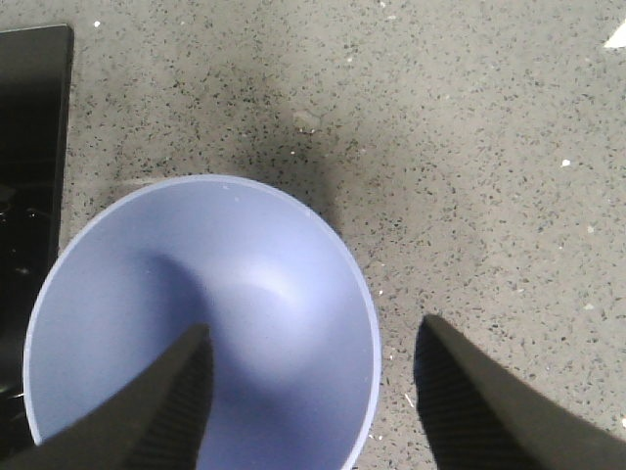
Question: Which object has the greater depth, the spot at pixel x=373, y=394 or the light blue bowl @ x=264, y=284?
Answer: The light blue bowl @ x=264, y=284.

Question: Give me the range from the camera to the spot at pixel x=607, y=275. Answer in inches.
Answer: 9.8 in.

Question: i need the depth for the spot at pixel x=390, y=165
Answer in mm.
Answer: 275 mm.

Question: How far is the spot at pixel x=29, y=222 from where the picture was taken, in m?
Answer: 0.292 m.

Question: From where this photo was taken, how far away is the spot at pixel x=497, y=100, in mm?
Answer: 277 mm.

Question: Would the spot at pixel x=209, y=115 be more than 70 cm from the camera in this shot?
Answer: No.

